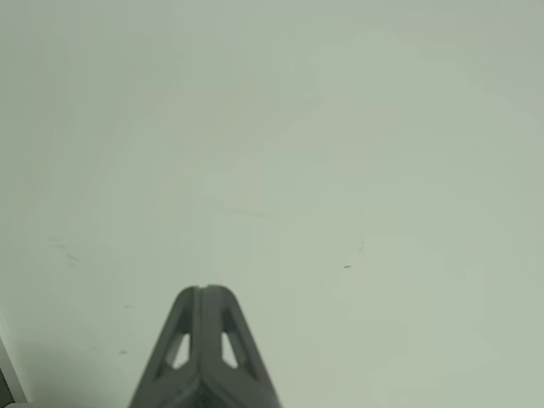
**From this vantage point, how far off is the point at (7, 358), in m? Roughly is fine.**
Maybe 0.69 metres.

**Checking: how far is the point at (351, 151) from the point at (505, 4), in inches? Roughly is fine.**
I'd say 7 inches.

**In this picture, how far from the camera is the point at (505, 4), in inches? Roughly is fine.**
Roughly 19 inches from the viewpoint.

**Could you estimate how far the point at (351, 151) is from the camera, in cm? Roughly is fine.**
That's 54 centimetres.

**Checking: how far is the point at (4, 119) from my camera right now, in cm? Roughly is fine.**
Depth: 57 centimetres.

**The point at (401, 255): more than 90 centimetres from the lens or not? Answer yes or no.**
no

